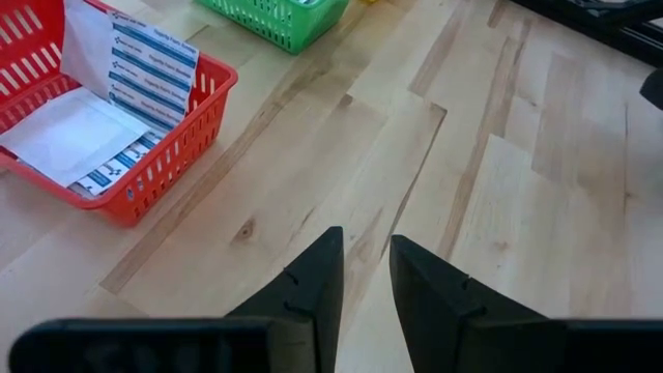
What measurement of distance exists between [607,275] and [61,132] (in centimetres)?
38.9

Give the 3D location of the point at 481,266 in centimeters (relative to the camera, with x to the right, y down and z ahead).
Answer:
(10.1, 5.4, 23.1)

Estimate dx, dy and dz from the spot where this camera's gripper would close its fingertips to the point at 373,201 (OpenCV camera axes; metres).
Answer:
(0.018, -0.010, 0.132)

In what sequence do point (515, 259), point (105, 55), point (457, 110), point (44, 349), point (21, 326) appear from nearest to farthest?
point (44, 349), point (21, 326), point (105, 55), point (515, 259), point (457, 110)

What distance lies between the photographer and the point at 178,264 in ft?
0.626

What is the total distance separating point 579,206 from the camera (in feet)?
0.924

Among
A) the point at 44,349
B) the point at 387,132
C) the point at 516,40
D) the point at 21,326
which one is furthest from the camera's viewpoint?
the point at 516,40

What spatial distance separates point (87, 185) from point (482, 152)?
0.289 meters

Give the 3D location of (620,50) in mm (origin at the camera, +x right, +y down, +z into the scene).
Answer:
(384, -187, 447)

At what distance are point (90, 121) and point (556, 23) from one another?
21.79 inches

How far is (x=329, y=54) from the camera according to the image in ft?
1.049

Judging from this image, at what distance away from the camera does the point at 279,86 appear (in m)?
0.284

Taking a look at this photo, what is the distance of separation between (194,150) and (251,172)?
1.54 inches

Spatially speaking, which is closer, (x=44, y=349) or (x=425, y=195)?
(x=44, y=349)

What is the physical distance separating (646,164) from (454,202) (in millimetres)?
235

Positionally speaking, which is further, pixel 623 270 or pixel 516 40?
pixel 516 40

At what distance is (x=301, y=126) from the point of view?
0.265 m

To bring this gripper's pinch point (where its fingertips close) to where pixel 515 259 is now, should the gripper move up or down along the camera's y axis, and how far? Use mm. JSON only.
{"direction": "down", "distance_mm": 32}

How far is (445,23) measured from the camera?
395 millimetres

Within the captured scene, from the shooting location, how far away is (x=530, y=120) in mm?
331

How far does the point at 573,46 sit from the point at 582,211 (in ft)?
0.898

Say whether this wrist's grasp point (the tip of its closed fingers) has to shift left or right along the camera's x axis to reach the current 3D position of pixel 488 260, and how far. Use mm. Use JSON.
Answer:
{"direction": "right", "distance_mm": 98}

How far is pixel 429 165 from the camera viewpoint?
271mm

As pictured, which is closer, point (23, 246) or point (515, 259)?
point (23, 246)

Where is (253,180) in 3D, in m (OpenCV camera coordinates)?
(-0.056, -0.006, 0.230)

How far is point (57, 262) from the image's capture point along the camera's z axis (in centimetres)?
17.9

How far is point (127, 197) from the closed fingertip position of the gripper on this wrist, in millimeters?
132
